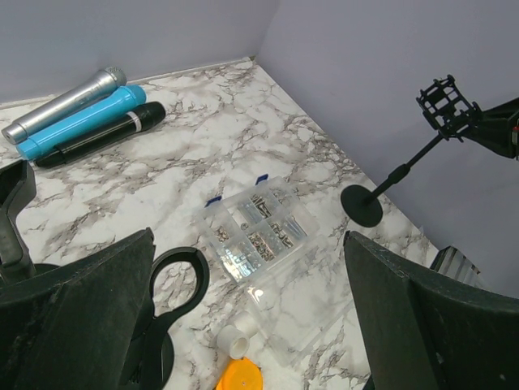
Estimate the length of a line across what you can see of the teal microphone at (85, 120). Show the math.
True size ≈ 23.3 cm
Edges: (21, 156), (143, 89)
Size in the image = √((143 − 21)² + (156 − 89)²) = 139 px
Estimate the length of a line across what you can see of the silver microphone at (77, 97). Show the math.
True size ≈ 23.0 cm
Edges: (7, 139), (122, 72)
Size in the image = √((122 − 7)² + (139 − 72)²) = 133 px
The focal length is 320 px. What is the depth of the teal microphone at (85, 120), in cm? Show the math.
Depth = focal length × true size / size in the image = 320 × 23.3 / 139 = 53.6 cm
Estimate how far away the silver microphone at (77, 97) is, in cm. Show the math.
Depth = focal length × true size / size in the image = 320 × 23.0 / 133 = 55.3 cm
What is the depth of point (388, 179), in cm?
65.6
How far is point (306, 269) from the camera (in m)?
0.579
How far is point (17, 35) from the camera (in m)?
0.455
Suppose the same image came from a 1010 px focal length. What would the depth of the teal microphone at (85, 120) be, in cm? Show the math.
Depth = focal length × true size / size in the image = 1010 × 23.3 / 139 = 169.3 cm
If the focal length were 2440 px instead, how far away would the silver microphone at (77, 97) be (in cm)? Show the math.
Depth = focal length × true size / size in the image = 2440 × 23.0 / 133 = 422.0 cm
